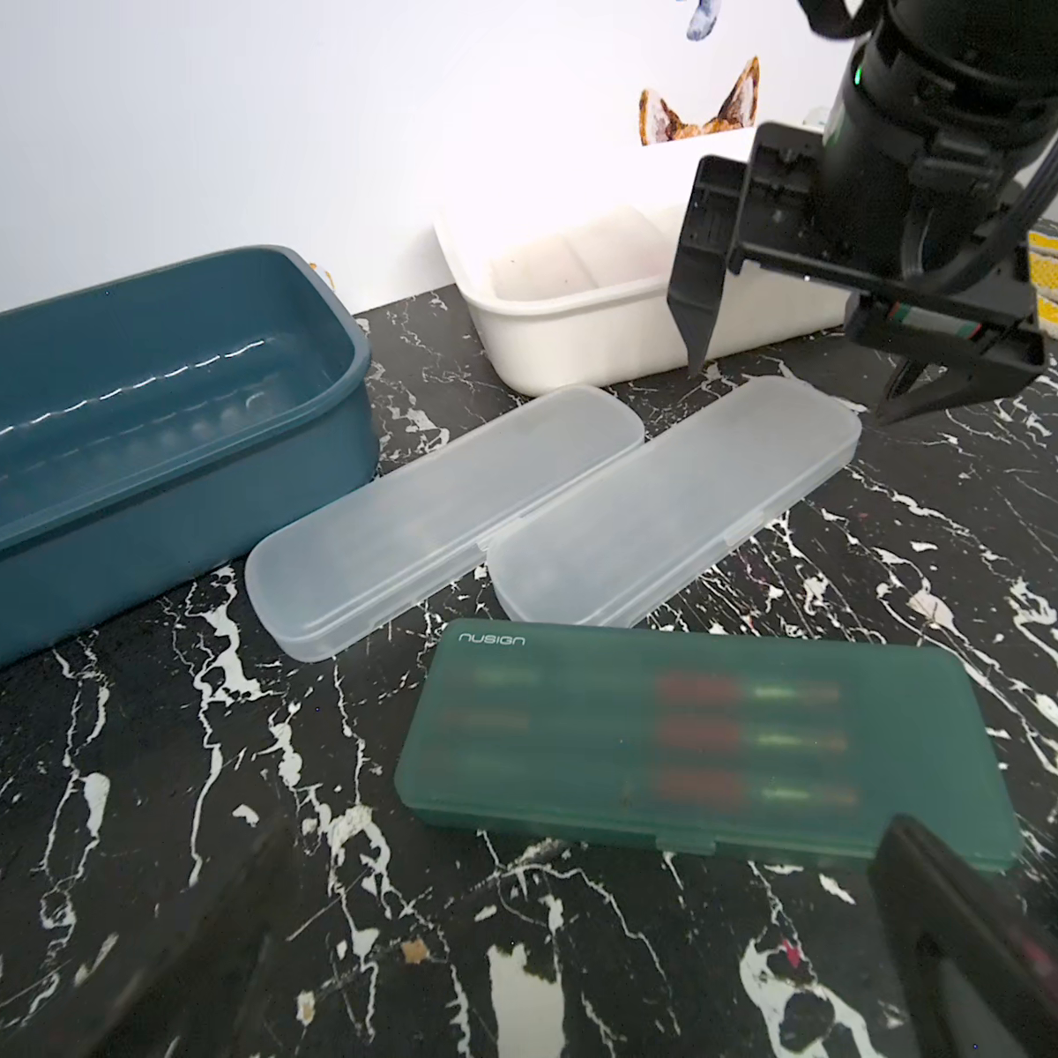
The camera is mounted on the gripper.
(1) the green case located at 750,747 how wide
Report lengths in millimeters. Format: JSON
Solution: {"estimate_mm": 71}
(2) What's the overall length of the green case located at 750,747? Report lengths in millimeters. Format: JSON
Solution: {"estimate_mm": 195}
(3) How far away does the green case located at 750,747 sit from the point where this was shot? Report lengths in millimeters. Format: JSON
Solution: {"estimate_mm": 201}
